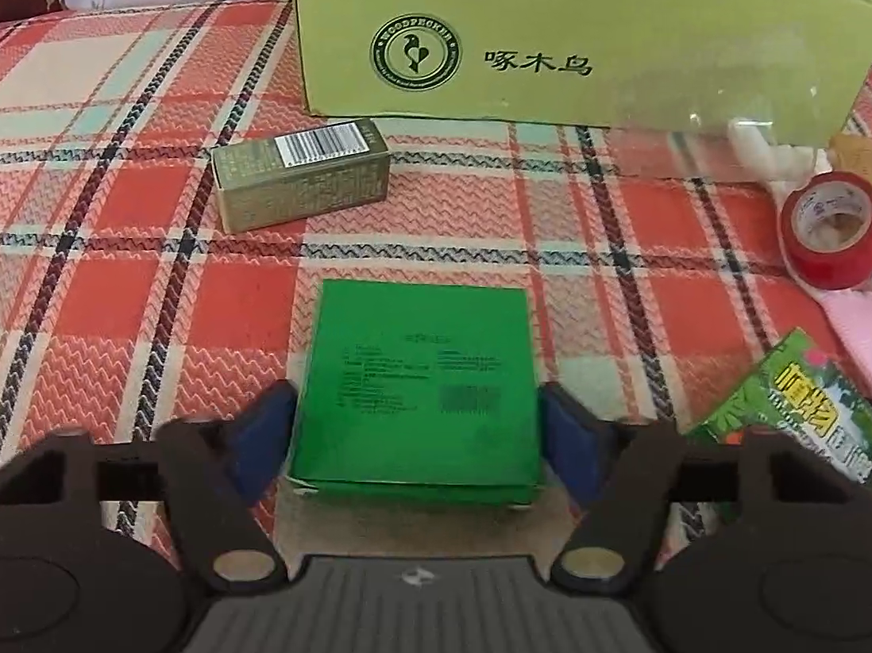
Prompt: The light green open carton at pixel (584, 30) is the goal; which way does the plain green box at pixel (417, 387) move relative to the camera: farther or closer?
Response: farther

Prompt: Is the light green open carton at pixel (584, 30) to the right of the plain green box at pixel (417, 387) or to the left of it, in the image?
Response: right

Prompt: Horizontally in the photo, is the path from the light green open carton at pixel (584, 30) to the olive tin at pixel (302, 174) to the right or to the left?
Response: left

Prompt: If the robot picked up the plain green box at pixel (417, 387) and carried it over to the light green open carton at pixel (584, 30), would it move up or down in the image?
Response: up

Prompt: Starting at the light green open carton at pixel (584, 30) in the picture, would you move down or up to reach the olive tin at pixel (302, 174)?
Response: down

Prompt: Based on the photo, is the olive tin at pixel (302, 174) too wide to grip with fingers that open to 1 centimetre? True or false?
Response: true

